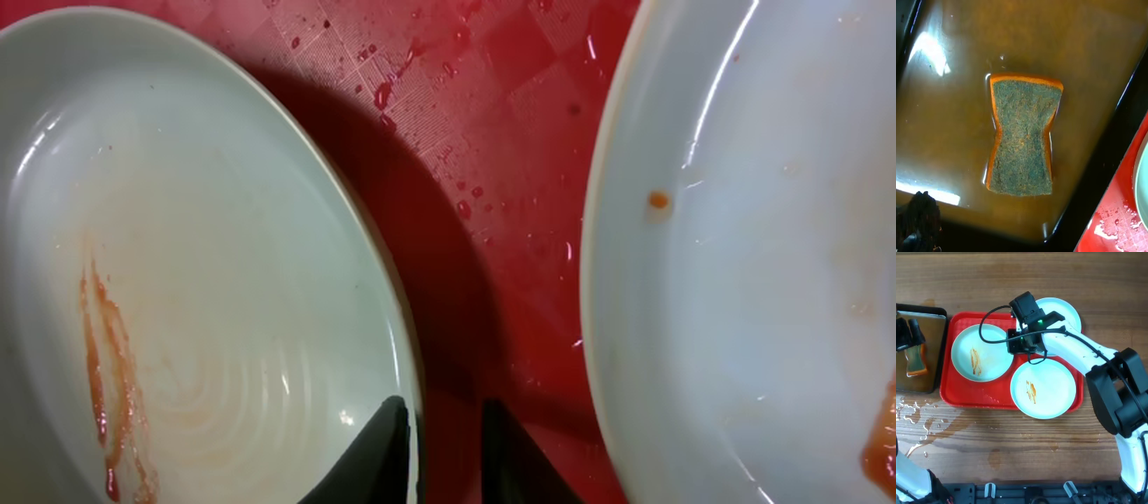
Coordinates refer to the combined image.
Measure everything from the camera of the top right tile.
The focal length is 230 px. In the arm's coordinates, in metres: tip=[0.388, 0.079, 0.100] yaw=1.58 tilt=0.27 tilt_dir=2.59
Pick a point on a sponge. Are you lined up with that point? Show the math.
Sponge: at (1023, 136)
Going straight down, the gripper lands at: (1033, 147)
Error right in the picture ≈ -0.008 m
Error up in the picture ≈ 0.009 m
Picture right, in the arm's axes = (cos(yaw), sin(yaw)) = (cos(1.58), sin(1.58)) = (-0.009, 1.000)
Picture up, in the arm's axes = (-sin(yaw), cos(yaw)) = (-1.000, -0.009)
Move = error right × picture right + error up × picture up = -0.008 × (-0.009, 1.000) + 0.009 × (-1.000, -0.009) = (-0.009, -0.008) m
Target = tip + move = (0.388, 0.079) + (-0.009, -0.008) = (0.379, 0.071) m
Distance to move = √((-0.009)² + (-0.008)²) = 0.012 m
Lined up (within 0.02 m)? 0.012 < 0.02, so yes
